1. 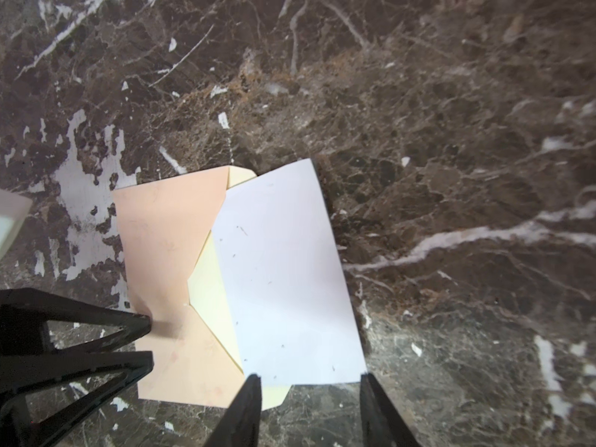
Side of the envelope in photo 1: left.
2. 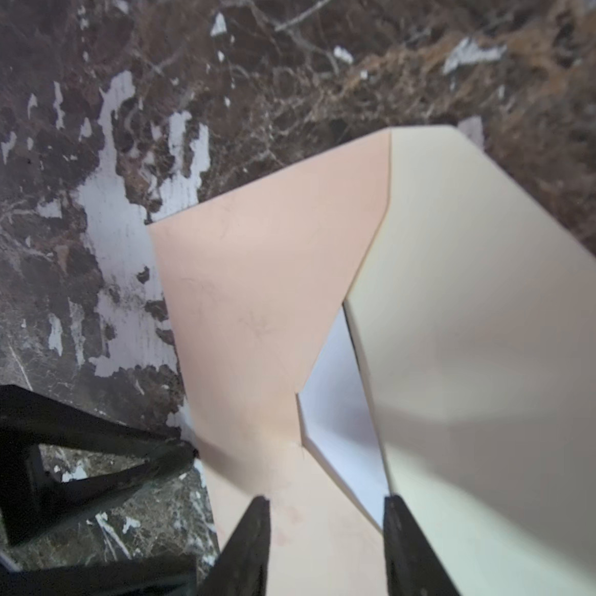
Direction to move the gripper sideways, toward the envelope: right.
